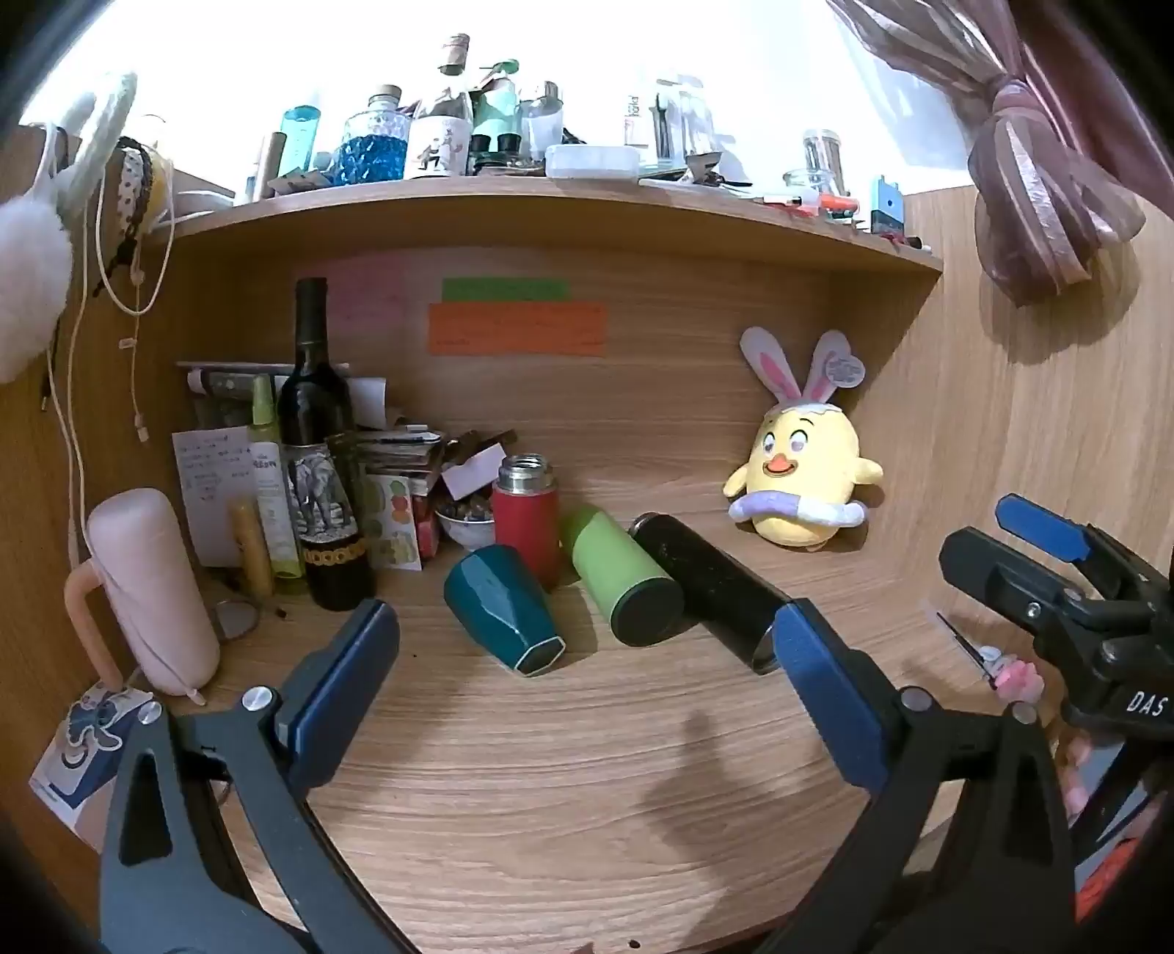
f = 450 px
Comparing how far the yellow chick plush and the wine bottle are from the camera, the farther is the yellow chick plush.
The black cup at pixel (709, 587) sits 35.3 centimeters from the camera.
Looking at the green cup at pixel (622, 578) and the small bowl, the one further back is the small bowl.
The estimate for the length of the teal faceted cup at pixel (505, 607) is 10.9 centimeters.
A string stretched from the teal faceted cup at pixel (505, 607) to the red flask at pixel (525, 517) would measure 10.0 centimeters.
